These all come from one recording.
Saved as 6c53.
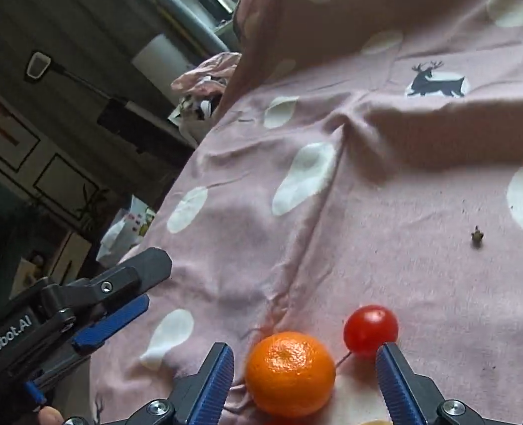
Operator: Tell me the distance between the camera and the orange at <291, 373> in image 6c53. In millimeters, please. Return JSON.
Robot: {"answer_mm": 123}
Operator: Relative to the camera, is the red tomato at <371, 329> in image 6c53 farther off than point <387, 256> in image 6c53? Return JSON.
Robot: {"answer": false}
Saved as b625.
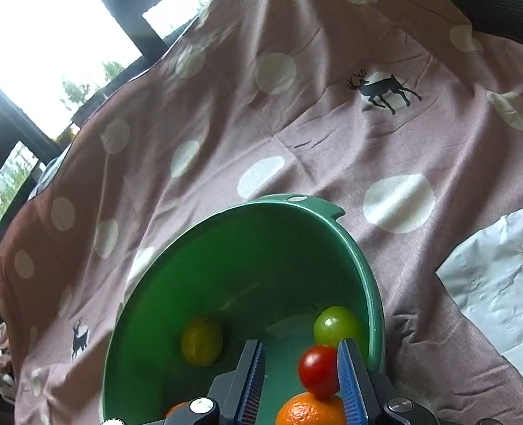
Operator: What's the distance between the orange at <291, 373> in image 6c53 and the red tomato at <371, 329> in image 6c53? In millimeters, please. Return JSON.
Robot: {"answer_mm": 43}
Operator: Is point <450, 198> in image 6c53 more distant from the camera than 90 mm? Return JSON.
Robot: {"answer": true}
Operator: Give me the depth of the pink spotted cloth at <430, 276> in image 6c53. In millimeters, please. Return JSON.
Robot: {"answer_mm": 147}
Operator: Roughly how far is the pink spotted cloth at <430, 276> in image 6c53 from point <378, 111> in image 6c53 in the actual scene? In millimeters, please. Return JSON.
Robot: {"answer_mm": 133}
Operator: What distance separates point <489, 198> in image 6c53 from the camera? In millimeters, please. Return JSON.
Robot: {"answer_mm": 150}
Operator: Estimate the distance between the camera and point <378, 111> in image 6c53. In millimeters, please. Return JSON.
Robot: {"answer_mm": 216}
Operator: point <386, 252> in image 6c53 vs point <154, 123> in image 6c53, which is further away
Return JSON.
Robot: {"answer": "point <154, 123> in image 6c53"}
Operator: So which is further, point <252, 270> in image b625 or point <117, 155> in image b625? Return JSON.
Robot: {"answer": "point <117, 155> in image b625"}
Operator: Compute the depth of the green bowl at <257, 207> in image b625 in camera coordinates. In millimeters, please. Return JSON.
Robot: {"answer_mm": 206}
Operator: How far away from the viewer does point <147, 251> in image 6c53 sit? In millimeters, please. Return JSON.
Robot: {"answer_mm": 144}
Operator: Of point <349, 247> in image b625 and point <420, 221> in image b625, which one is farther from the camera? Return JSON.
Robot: {"answer": "point <420, 221> in image b625"}
